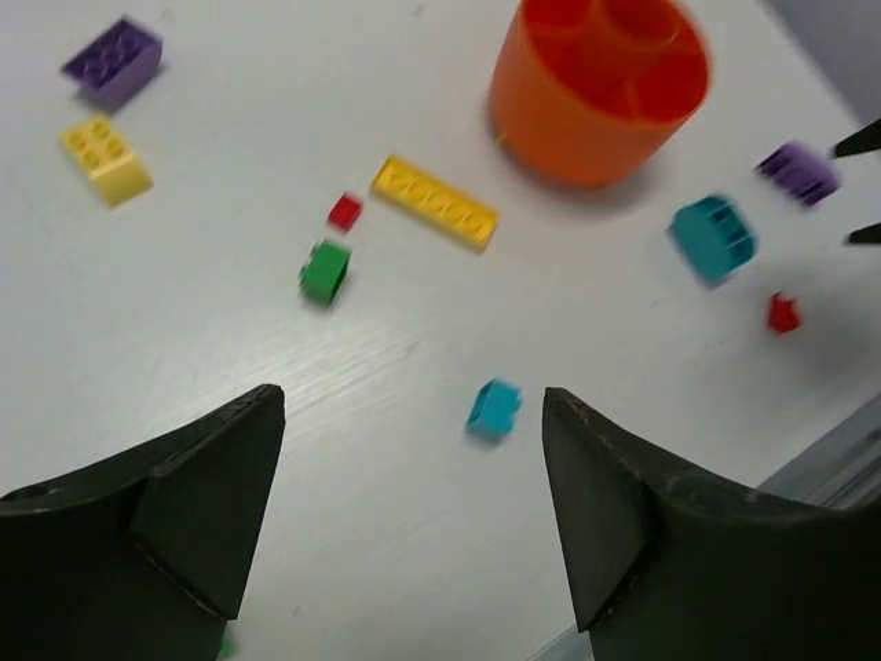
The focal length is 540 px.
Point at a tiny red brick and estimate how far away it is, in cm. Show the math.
Location: (344, 214)
Endpoints: (336, 226), (355, 197)
Apparent span = √((355 − 336)² + (226 − 197)²) = 35 px
Real span ≈ 2.6 cm
Distance = focal length × real span ÷ apparent span = 540 × 2.6 ÷ 35 = 40.1 cm
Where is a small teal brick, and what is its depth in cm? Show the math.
Location: (710, 233)
Endpoints: (692, 205), (734, 268)
Apparent span = √((734 − 692)² + (268 − 205)²) = 76 px
Real span ≈ 5.9 cm
Distance = focal length × real span ÷ apparent span = 540 × 5.9 ÷ 76 = 41.9 cm
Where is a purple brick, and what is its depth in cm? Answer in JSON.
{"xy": [120, 61], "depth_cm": 37.3}
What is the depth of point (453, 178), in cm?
42.7
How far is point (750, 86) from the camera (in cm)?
53.9
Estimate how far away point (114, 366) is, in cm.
33.1
